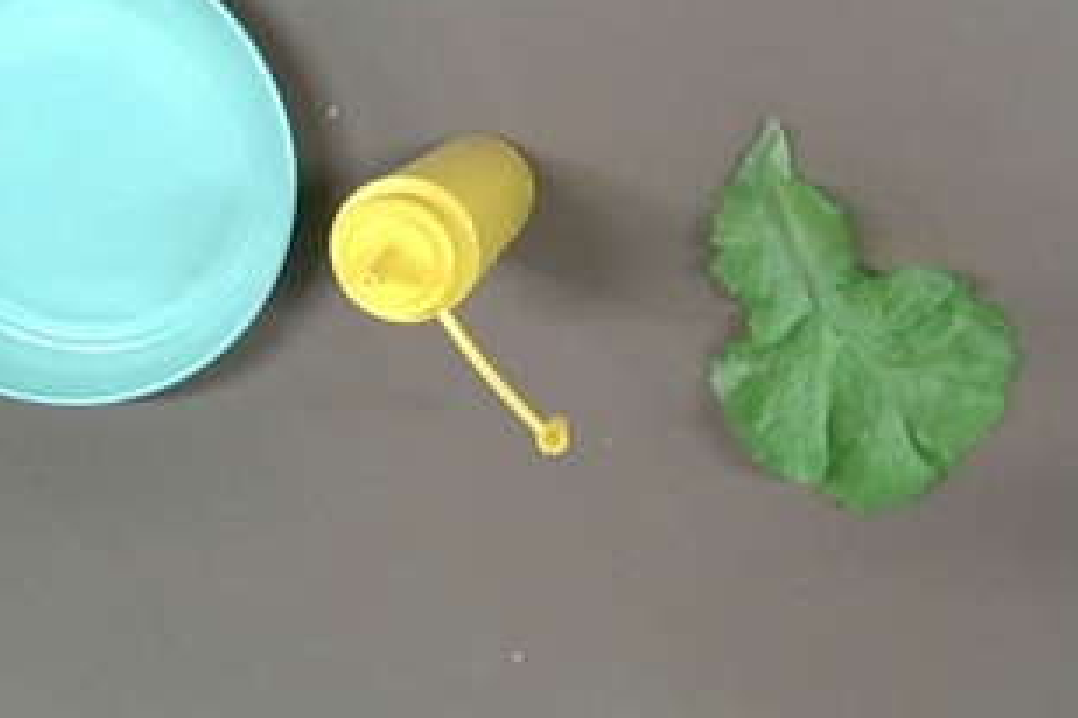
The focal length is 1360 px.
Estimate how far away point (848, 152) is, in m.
0.563
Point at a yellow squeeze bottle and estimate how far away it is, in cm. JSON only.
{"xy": [418, 236], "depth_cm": 41.5}
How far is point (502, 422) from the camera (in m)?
0.589
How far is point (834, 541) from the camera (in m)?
0.602
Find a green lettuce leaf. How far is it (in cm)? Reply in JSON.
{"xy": [869, 376], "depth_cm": 57.4}
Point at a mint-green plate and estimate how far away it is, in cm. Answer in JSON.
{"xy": [43, 127], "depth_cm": 55.5}
